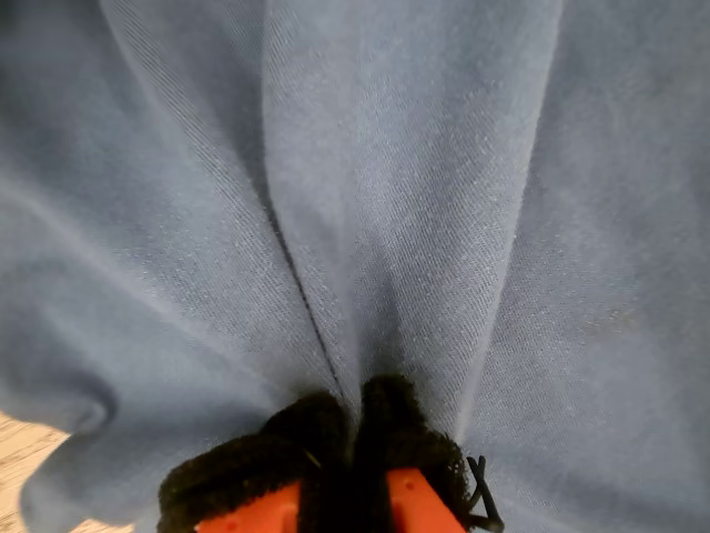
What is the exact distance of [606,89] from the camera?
0.323 feet

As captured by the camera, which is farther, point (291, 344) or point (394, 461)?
point (291, 344)

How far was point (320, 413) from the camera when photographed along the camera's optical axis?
0.311 feet

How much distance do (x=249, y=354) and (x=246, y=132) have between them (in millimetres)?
64

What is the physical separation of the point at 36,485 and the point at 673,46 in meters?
0.23

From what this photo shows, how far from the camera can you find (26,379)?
125 mm

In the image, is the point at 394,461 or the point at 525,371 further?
the point at 525,371

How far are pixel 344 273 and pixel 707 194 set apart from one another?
9.8 centimetres

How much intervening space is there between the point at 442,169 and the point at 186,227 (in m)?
0.07

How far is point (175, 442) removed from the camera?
12.5 cm

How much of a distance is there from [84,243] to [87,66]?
0.165ft

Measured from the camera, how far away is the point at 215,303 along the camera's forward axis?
0.11 meters

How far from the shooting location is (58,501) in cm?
12.7

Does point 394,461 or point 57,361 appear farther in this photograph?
point 57,361

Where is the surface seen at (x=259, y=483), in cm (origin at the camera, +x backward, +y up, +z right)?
(-7.7, -4.4, -1.3)

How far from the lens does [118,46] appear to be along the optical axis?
102mm

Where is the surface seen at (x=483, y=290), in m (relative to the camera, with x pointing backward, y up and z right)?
(-0.102, -0.007, 0.043)

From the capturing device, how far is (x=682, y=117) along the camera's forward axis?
9.6cm

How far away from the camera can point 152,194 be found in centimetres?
11.0

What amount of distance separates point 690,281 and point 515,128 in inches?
2.62

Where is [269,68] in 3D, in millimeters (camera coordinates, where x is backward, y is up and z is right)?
(-97, 50, -14)
